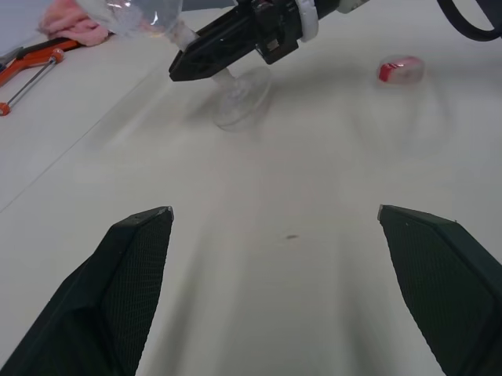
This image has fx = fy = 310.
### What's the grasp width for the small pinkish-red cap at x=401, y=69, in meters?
0.039 m

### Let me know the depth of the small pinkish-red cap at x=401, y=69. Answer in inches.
11.1 in

